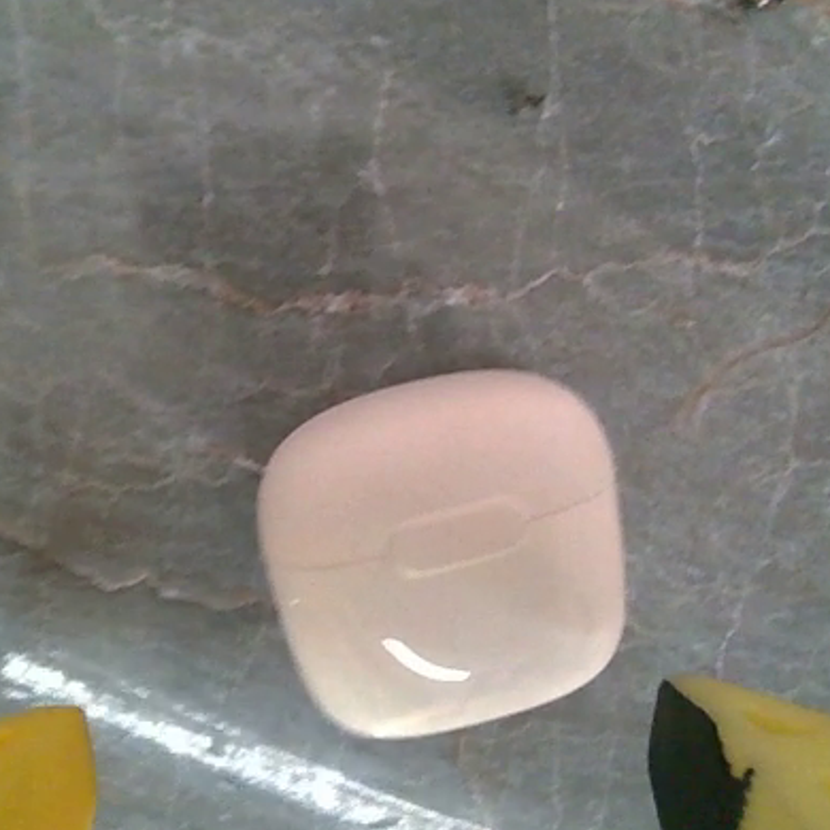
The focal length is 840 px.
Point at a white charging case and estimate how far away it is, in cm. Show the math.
Pixel: (441, 541)
Edges: (275, 595), (616, 510)
Apparent span = √((616 - 275)² + (595 - 510)²) = 351 px
Actual span ≈ 4.7 cm
Distance from the camera = focal length × actual span / apparent span = 840 × 4.7 / 351 = 11.2 cm
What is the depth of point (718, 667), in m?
0.13
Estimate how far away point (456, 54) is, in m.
0.11
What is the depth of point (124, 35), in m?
0.10
